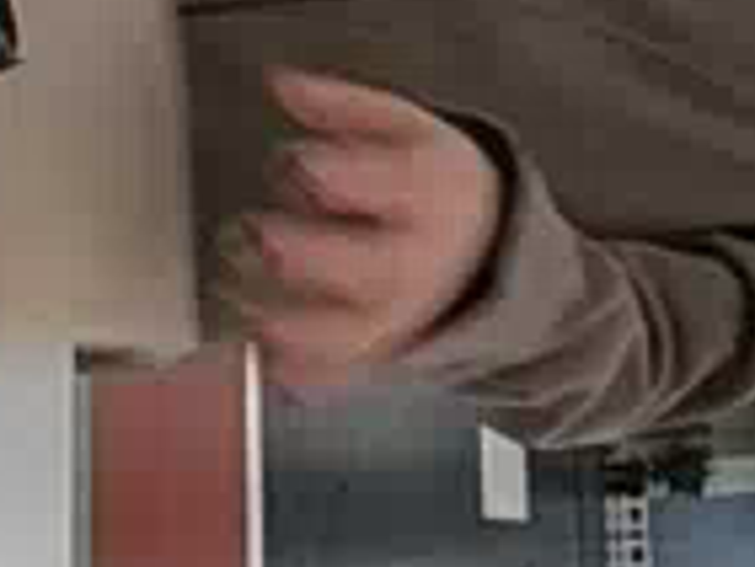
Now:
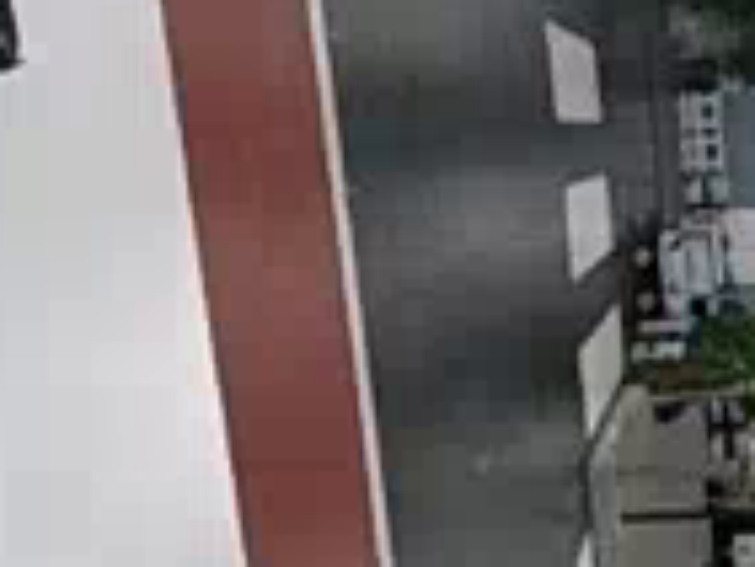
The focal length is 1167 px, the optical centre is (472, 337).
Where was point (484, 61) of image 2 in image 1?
[415, 454]
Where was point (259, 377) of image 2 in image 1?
out of view
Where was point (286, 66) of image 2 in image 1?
[218, 454]
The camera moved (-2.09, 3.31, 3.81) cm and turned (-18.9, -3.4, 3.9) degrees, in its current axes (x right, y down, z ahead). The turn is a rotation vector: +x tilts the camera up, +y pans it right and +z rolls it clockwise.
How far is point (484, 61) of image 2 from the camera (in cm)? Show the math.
Match in image 1: (415, 454)
Lens distortion: small
With the camera's turn undone = (415, 454) rotated by (18.9, 3.4, -3.9) degrees = (479, 65)
Disparity in x = 479 - 484 = -5 px, too small to triangulate
Depth ≈ 502.4 cm
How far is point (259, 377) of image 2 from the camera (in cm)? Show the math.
Match in image 1: out of view, so can't triangulate
Depth ≈ 277.3 cm
